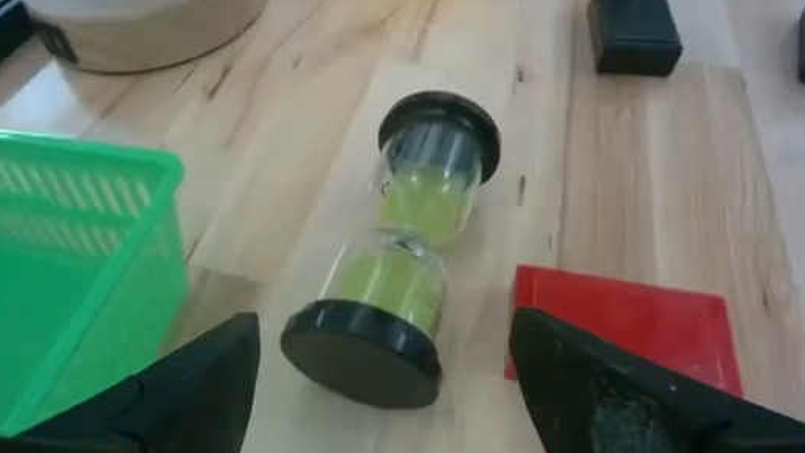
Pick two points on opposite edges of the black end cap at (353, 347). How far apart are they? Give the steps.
Physical size ≈ 4.4 cm
Opposite edges: (292, 317), (438, 390)
Apparent size = √((438 - 292)² + (390 - 317)²) = 163 px
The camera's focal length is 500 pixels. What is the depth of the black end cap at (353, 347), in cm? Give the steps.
Depth = focal length × physical size / apparent size = 500 × 4.4 / 163 = 13.5 cm
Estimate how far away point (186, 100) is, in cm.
26.4
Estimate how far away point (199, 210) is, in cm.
21.5
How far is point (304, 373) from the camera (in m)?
0.152
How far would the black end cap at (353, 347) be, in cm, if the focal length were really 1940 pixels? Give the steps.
Depth = focal length × physical size / apparent size = 1940 × 4.4 / 163 = 52.4 cm
